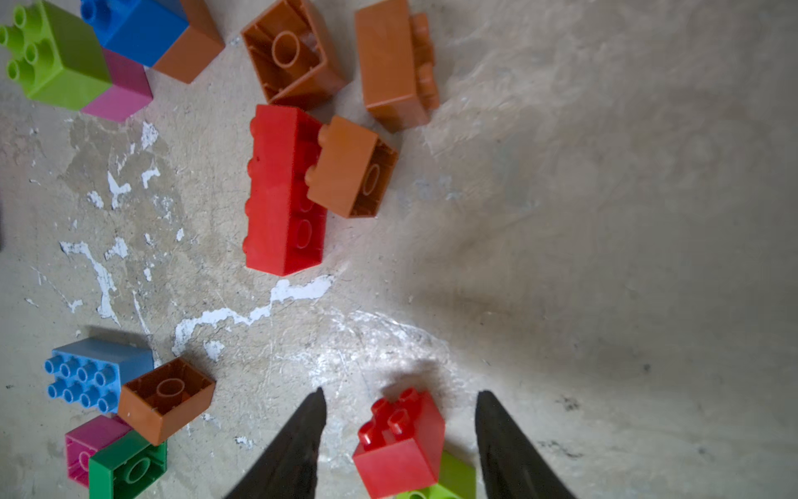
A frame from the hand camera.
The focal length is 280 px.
Operator: How far away along the pointing direction is the red cube at (x=400, y=445) from the gripper fingertips?
Robot: about 0.2 inches
Operator: What move in the gripper's own frame would carry the fingertips to the light green brick at (x=455, y=475)?
Robot: 1.0 inches right, 2.3 inches down, 0.4 inches forward
Operator: For a straight-on approach to the red cube at (x=400, y=445), what lateral and vertical repositioning does the gripper need first?
Robot: 0.0 inches right, 1.1 inches down
